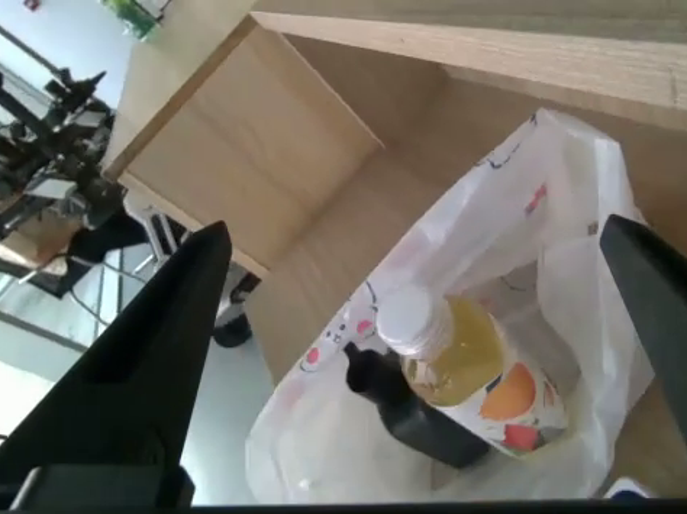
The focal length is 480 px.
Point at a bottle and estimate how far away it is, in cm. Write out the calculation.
Position in the image: (473, 377)
Opposite edges: (431, 404), (503, 335)
Apparent size = √((503 − 431)² + (404 − 335)²) = 100 px
True size ≈ 5.9 cm
Distance = focal length × true size ÷ apparent size = 480 × 5.9 ÷ 100 = 28.3 cm
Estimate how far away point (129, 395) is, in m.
0.07
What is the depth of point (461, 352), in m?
0.27
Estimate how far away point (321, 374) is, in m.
0.35
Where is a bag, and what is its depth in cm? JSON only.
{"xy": [499, 246], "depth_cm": 34.2}
